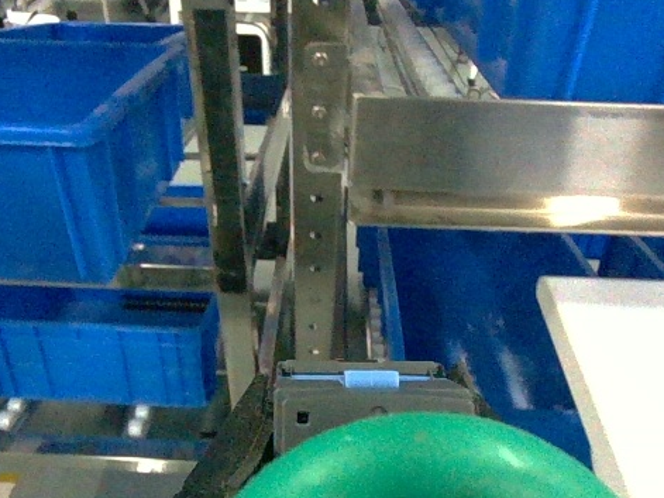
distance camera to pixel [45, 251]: 54 cm
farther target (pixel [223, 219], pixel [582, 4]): Pixel [223, 219]
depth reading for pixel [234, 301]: 66 cm
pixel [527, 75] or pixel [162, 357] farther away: Pixel [162, 357]
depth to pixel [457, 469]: 7 cm
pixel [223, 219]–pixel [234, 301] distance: 12 cm
